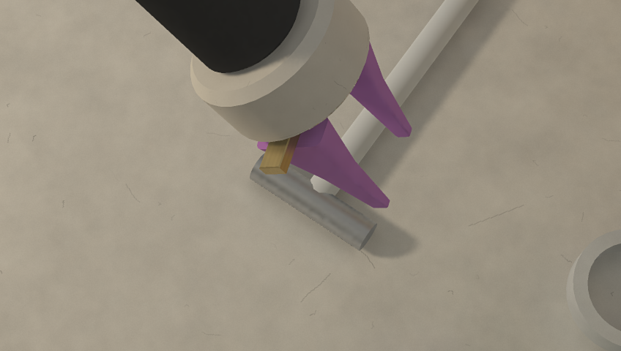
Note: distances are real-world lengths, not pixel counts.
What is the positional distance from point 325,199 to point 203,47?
0.449 metres

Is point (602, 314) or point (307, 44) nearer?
point (307, 44)

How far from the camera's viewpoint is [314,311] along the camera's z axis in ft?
2.800

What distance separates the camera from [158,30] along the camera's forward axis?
0.948m

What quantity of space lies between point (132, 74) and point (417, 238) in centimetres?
28.9

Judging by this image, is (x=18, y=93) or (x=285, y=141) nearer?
(x=285, y=141)

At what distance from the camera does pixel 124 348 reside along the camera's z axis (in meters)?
0.842

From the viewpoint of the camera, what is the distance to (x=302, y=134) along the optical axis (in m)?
0.459

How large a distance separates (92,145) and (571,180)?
1.343 feet

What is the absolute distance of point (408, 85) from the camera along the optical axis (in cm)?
90.5

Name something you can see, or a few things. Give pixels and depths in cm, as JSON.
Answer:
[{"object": "hammer", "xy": [365, 134], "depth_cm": 88.4}]

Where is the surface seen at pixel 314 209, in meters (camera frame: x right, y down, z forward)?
(0.003, 0.028, 0.861)

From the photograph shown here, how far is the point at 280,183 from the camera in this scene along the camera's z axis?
0.868 metres

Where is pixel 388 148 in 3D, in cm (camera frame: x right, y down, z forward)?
(6.7, -2.3, 90.7)

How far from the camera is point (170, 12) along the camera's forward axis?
1.328ft

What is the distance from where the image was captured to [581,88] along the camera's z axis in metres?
0.928

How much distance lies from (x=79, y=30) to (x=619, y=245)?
0.503 meters

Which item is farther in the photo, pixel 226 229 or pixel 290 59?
pixel 226 229
